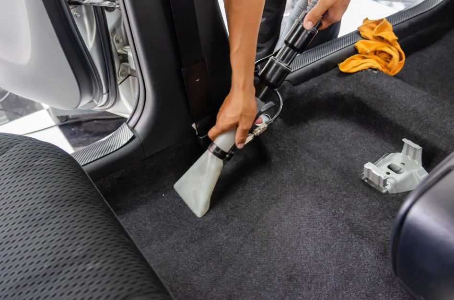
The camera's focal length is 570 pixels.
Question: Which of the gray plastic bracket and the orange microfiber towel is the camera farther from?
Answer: the orange microfiber towel

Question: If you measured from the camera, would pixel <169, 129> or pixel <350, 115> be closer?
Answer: pixel <169, 129>

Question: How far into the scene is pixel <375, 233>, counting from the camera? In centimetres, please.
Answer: 138 cm

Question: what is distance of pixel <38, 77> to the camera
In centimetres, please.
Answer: 139 cm

